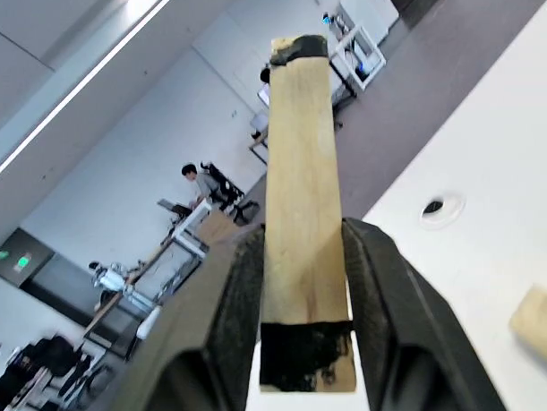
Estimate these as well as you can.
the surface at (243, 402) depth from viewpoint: 6.8 centimetres.
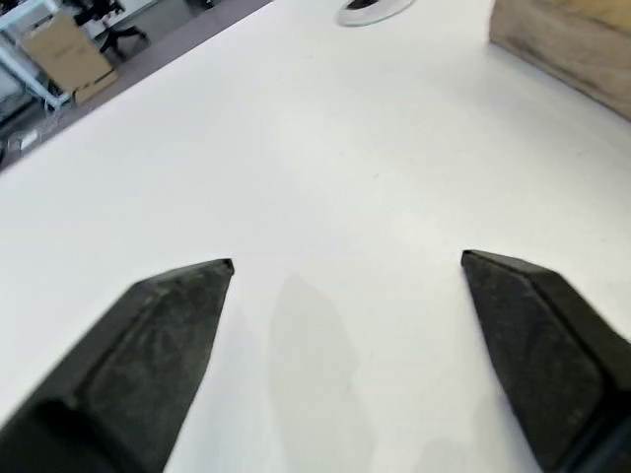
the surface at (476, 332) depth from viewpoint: 9.6 centimetres.
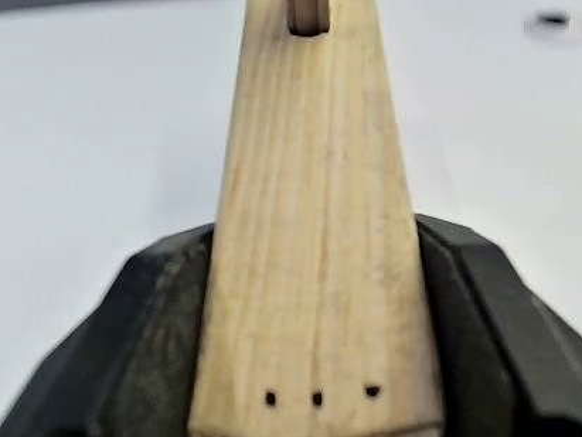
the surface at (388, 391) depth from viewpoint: 6.8 centimetres.
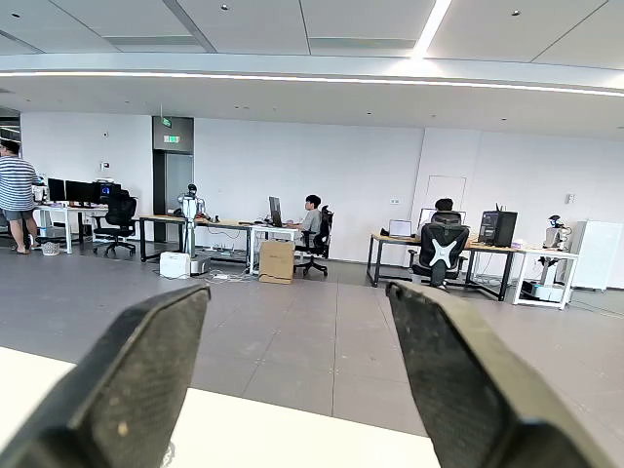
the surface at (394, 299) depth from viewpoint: 9.2 centimetres.
